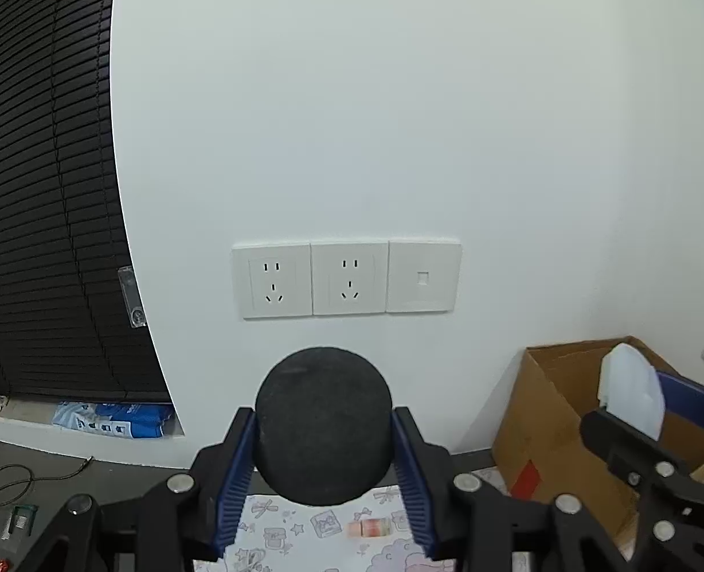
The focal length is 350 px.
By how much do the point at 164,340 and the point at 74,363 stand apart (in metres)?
0.224

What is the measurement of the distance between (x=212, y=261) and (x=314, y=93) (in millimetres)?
204

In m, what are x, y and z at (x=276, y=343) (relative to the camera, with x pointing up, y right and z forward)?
(-0.068, -0.090, 0.409)

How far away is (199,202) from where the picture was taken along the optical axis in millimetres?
331

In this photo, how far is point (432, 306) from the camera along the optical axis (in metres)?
0.411

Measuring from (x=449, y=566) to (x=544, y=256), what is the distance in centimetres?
42.5

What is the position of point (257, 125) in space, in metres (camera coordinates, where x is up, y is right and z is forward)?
(0.158, -0.089, 0.310)

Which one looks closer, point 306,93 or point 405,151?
point 306,93

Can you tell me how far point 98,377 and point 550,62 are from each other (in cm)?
77.0

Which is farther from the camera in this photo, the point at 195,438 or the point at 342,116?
the point at 195,438

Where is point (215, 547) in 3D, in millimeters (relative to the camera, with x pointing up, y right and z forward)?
(-53, -27, 54)

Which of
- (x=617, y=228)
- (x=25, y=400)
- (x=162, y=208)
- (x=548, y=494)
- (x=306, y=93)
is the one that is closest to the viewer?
(x=306, y=93)

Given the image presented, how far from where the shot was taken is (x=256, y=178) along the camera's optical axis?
0.331m

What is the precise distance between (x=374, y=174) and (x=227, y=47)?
0.199 m

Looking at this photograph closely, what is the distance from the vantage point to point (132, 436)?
42.4cm

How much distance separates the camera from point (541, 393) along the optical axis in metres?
0.403

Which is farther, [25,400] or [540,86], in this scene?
[25,400]

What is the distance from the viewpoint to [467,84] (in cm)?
31.3

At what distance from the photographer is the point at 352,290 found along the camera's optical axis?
1.277 ft

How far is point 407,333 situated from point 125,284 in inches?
13.76

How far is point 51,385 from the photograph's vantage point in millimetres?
437

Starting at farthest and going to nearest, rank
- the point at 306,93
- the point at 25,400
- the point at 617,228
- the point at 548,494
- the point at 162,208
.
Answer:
the point at 25,400, the point at 617,228, the point at 548,494, the point at 162,208, the point at 306,93

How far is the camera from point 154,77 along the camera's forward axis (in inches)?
10.59
